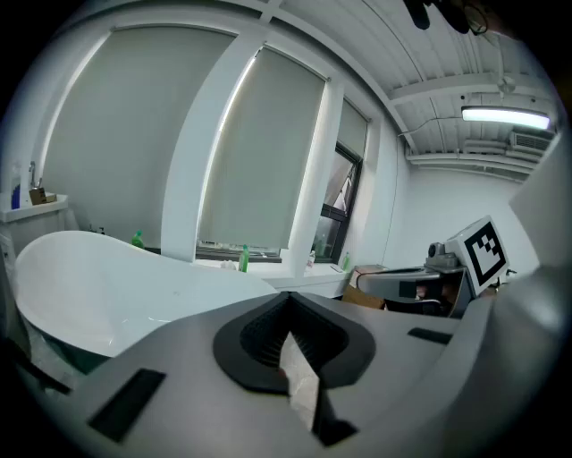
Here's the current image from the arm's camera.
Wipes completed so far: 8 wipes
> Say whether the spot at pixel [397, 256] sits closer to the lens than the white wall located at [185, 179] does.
nope
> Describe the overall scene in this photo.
A wide-angle view shows a bright room with white walls, tall windows mostly covered by pale shades, and a white-painted ceiling. A large white bathtub stands on the left, and a grey gripper with a dark centre fills the foreground. Green bottles sit near the windows, and a box with a black-and-white square marker is on the right.
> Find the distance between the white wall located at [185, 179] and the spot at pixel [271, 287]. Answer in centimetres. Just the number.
80.4
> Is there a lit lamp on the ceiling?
Yes, there is.
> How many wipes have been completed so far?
8 wipes
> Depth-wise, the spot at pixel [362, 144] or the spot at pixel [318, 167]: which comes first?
spot at pixel [318, 167]
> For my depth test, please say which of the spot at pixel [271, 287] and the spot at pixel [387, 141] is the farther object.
spot at pixel [387, 141]
